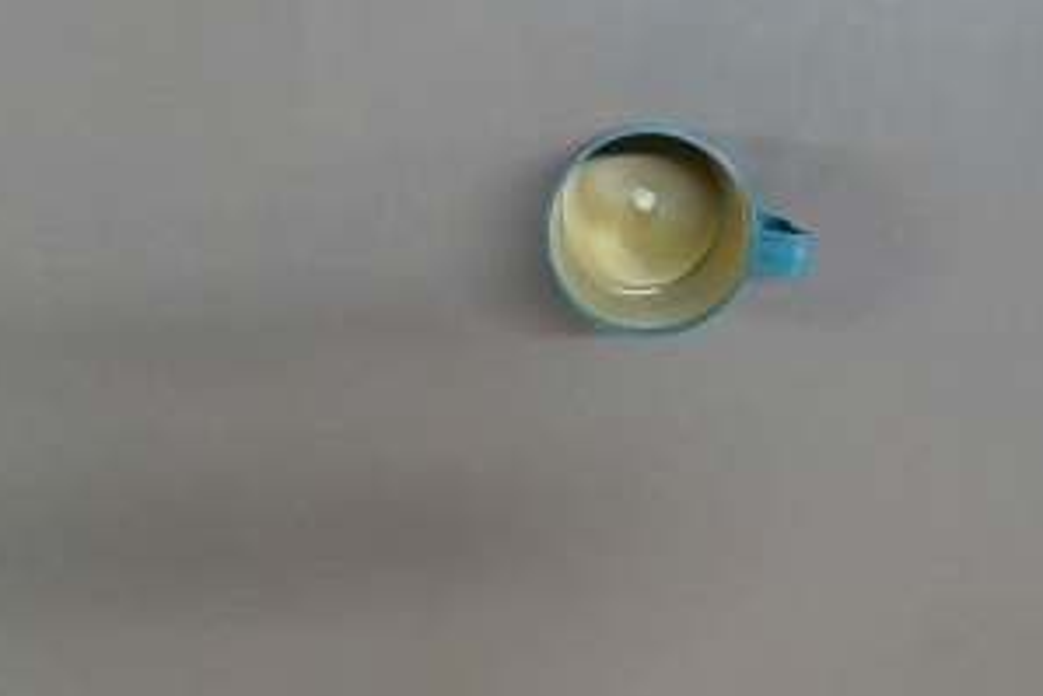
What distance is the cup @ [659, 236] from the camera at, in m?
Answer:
The camera sees the cup @ [659, 236] at a depth of 0.618 m.
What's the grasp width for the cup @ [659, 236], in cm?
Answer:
Edge to edge, the cup @ [659, 236] spans 9.7 cm.
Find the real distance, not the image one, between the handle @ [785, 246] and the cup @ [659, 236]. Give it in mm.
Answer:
Taking depth into account, the handle @ [785, 246] and the cup @ [659, 236] are 59 mm apart.
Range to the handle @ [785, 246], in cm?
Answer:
The range from the camera to the handle @ [785, 246] is 59.8 cm.
